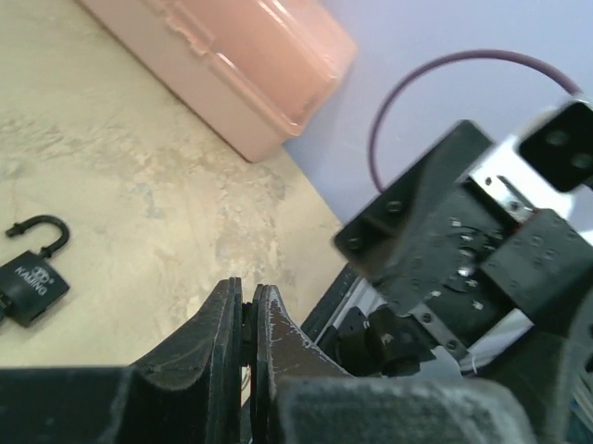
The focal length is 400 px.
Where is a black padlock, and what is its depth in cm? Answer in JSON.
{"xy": [21, 286], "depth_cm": 33.9}
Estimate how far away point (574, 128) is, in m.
0.21
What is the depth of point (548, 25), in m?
0.56
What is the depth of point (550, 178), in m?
0.22
